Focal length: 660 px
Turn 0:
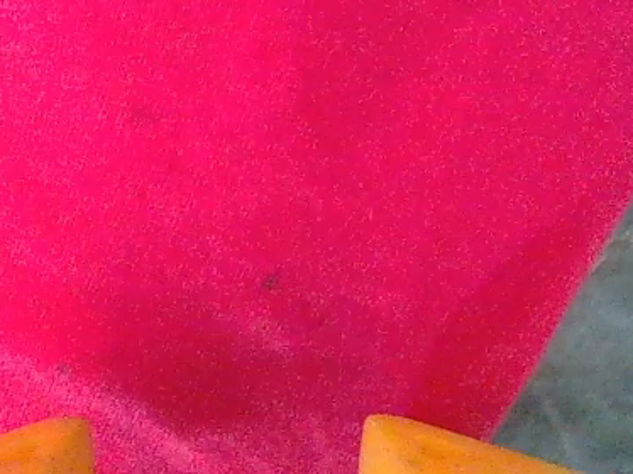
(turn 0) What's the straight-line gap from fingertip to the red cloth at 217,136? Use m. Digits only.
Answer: 0.044
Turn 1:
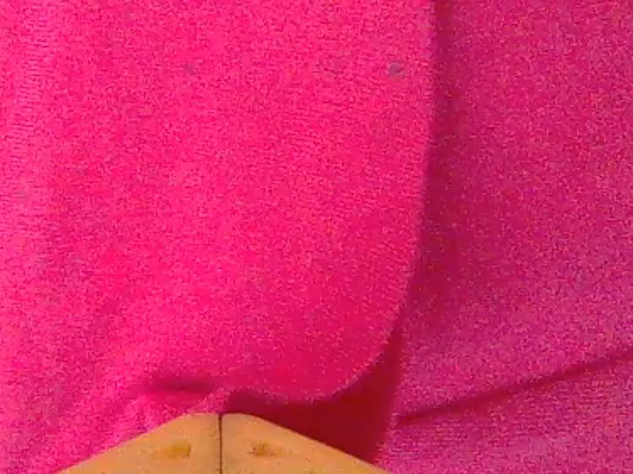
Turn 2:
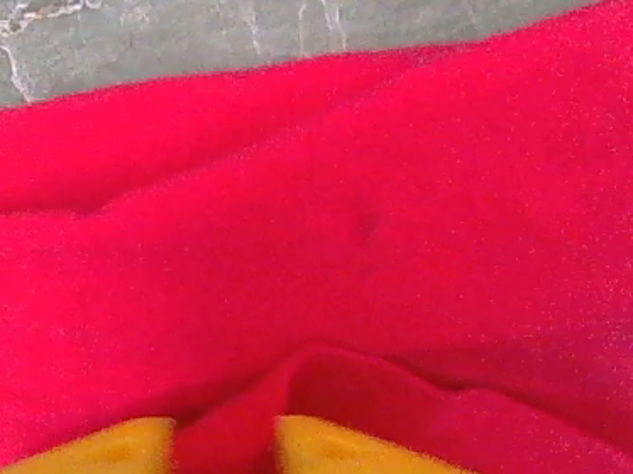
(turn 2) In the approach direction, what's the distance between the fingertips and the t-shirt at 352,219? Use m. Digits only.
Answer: 0.039
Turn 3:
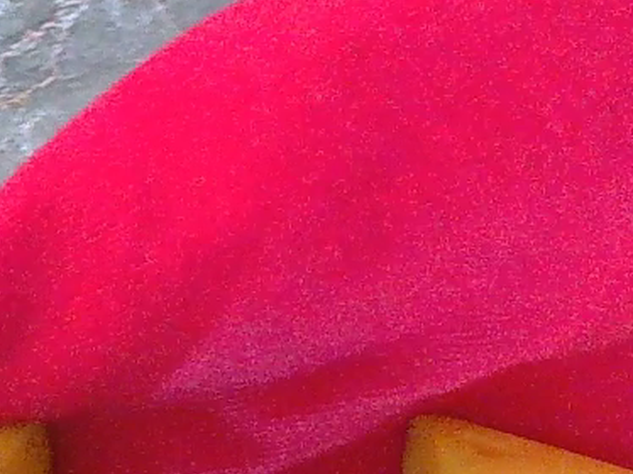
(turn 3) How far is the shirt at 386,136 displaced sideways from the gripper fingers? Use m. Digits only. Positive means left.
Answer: -0.020
